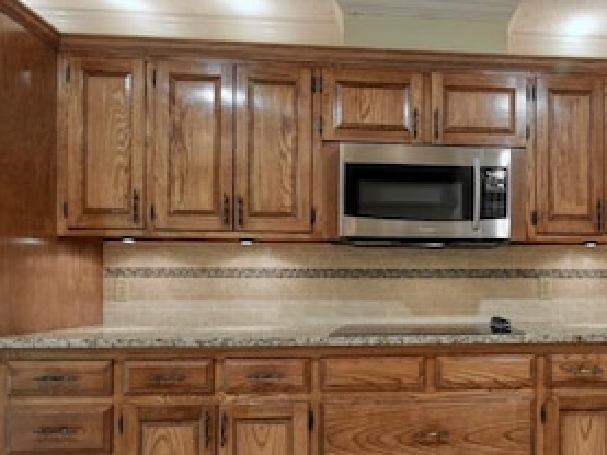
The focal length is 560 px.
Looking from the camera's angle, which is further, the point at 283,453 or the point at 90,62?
the point at 90,62

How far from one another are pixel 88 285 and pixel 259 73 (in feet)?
4.42

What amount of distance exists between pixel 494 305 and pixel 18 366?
2116 millimetres

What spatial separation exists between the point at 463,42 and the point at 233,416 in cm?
212

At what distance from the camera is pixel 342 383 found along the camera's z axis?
2293 millimetres

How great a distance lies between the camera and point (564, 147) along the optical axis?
2.59 m

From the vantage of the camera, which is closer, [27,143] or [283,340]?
[283,340]

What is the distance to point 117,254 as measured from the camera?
10.7 ft

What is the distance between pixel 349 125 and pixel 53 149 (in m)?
1.33

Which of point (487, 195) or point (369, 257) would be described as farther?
point (369, 257)

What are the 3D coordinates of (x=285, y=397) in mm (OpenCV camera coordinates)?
(-50, 694, 2325)

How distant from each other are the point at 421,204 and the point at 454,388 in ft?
2.87

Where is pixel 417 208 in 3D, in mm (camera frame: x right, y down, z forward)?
(550, -85, 2618)

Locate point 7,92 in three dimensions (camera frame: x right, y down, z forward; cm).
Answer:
(-109, -51, 268)

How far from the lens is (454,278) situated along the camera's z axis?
9.63 feet

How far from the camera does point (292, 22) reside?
3.31 meters

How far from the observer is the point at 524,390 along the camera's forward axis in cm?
218

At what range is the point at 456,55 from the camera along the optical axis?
2675 millimetres

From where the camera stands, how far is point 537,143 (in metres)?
2.61

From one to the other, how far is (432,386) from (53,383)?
1.47m

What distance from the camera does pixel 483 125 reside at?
2654mm
